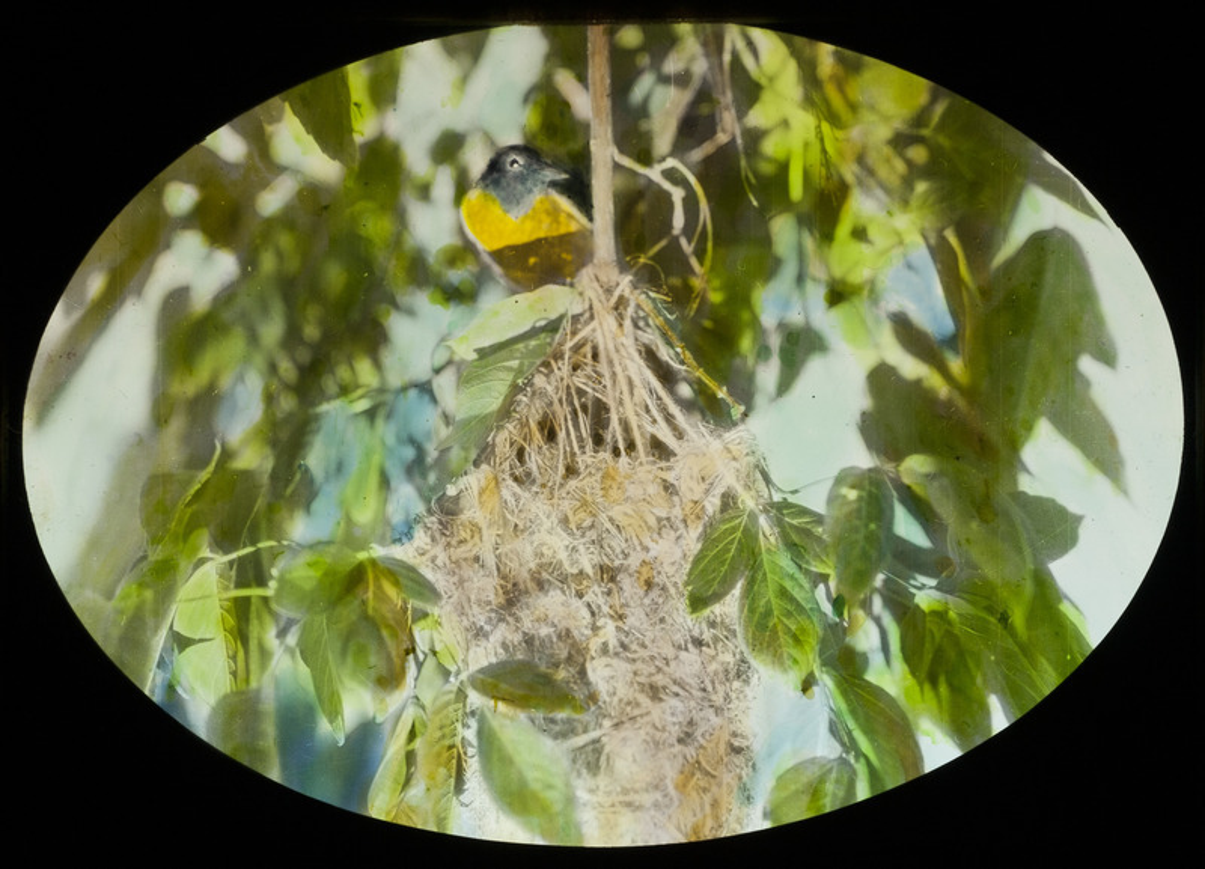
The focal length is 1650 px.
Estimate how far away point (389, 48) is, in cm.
56.1
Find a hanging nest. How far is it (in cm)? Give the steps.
Location: (604, 576)
Edges: (577, 282), (649, 842)
Apparent size = √((649 − 577)² + (842 − 282)²) = 565 px
Physical size ≈ 19.1 cm
Depth = focal length × physical size / apparent size = 1650 × 19.1 / 565 = 55.8 cm
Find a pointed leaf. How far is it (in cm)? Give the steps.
Location: (1037, 335)
Edges: (1005, 442), (1065, 232)
Apparent size = √((1065 − 1005)² + (442 − 232)²) = 218 px
Physical size ≈ 7.3 cm
Depth = focal length × physical size / apparent size = 1650 × 7.3 / 218 = 55.3 cm
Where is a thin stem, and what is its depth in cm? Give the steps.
Location: (601, 145)
Edges: (598, 24), (604, 262)
Apparent size = √((604 − 598)² + (262 − 24)²) = 238 px
Physical size ≈ 8.0 cm
Depth = focal length × physical size / apparent size = 1650 × 8.0 / 238 = 55.5 cm
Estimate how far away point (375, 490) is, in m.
0.56
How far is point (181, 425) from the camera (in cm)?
56.0
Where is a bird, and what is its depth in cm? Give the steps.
Location: (529, 219)
Edges: (494, 152), (567, 282)
Apparent size = √((567 − 494)² + (282 − 152)²) = 149 px
Physical size ≈ 5.0 cm
Depth = focal length × physical size / apparent size = 1650 × 5.0 / 149 = 55.4 cm
